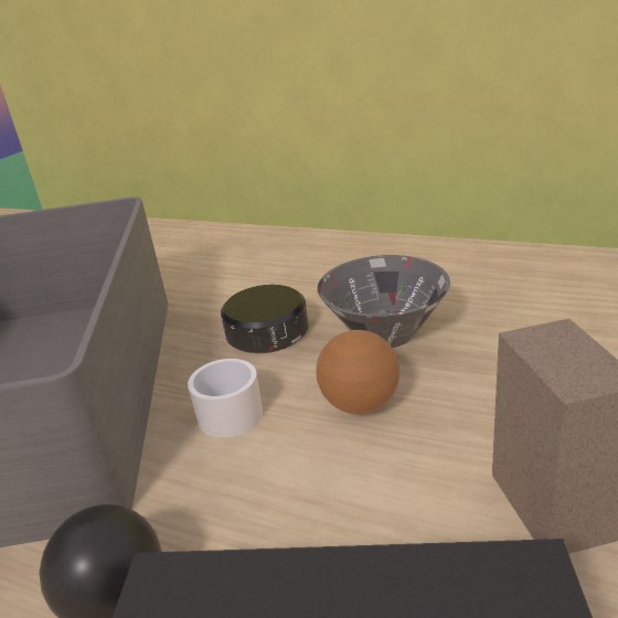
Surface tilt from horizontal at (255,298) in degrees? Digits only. 0
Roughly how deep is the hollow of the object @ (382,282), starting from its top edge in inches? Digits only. 2
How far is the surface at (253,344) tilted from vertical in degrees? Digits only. 0
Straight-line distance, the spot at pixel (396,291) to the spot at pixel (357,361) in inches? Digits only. 7
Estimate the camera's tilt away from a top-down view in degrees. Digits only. 61
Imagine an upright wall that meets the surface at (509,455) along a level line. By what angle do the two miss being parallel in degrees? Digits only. 0
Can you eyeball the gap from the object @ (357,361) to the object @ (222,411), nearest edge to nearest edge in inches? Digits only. 2
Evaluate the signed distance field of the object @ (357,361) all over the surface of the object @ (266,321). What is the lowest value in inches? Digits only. 3
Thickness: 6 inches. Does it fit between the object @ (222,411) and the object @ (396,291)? no
